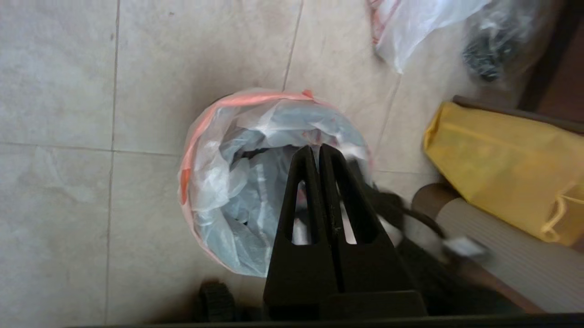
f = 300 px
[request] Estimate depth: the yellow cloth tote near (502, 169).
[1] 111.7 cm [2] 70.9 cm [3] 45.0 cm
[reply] [2]
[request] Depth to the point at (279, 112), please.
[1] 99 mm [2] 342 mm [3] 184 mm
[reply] [2]
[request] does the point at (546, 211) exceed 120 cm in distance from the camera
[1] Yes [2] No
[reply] [2]
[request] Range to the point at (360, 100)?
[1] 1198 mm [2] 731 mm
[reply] [2]
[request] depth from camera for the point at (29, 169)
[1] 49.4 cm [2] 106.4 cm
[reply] [1]
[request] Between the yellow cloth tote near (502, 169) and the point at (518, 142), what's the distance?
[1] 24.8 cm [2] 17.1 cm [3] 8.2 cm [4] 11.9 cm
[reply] [3]
